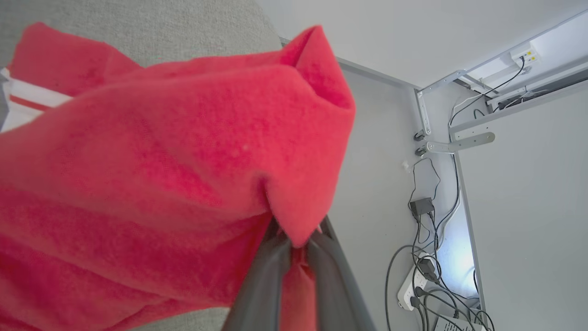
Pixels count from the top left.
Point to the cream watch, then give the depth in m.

I can't spot any cream watch.

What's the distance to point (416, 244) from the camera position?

0.818 metres

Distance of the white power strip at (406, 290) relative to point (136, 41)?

0.916 metres

